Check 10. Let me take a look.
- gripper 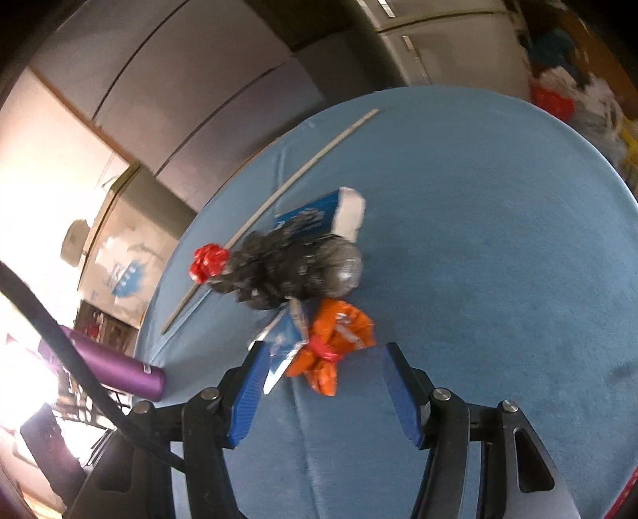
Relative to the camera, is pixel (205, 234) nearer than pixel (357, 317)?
no
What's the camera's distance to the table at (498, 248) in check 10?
6.0 inches
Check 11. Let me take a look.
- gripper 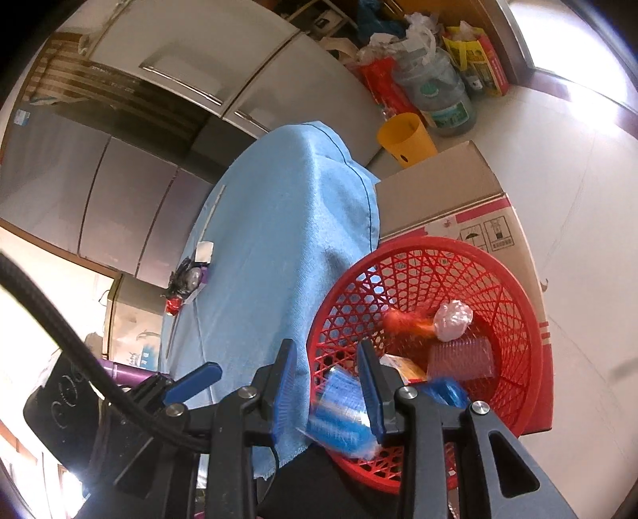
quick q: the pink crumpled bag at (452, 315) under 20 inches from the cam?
yes
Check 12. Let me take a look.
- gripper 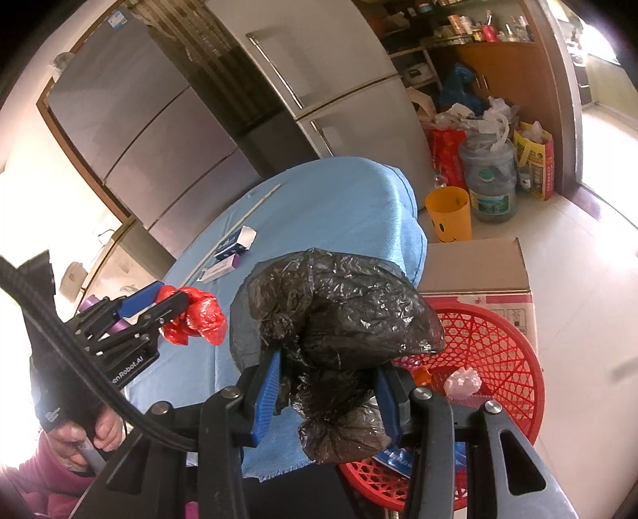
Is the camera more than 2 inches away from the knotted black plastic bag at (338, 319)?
yes
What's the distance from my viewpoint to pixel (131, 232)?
41.0 inches
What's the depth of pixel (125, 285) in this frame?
42.0 inches
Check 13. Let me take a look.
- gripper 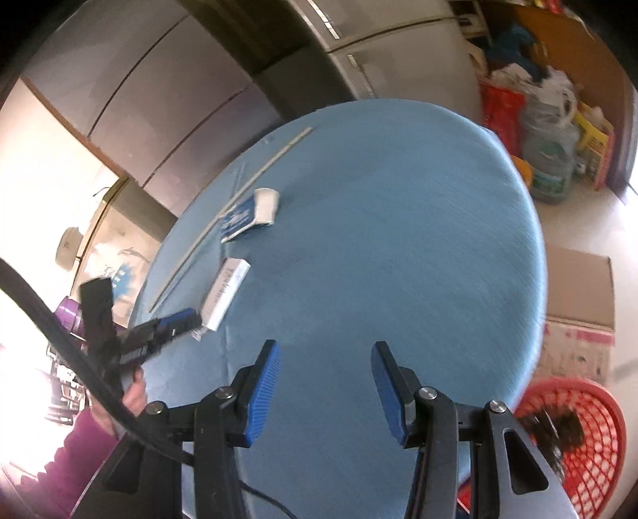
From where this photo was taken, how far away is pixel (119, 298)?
46.0 inches
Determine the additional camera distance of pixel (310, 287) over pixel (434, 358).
3.6 inches
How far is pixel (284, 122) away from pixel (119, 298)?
56.5 inches
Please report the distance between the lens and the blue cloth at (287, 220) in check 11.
12.2 inches
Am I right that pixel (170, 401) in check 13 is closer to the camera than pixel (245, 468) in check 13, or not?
no
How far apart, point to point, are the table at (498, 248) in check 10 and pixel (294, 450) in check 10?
8.9 inches
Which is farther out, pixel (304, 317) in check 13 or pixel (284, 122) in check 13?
pixel (284, 122) in check 13
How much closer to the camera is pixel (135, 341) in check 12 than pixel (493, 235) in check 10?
1.2 inches
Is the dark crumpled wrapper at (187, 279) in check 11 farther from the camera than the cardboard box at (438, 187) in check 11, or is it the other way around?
the dark crumpled wrapper
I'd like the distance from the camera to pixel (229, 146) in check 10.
23.6 inches
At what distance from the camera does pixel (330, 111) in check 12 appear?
31.8 inches
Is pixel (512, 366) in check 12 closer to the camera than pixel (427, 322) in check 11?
yes
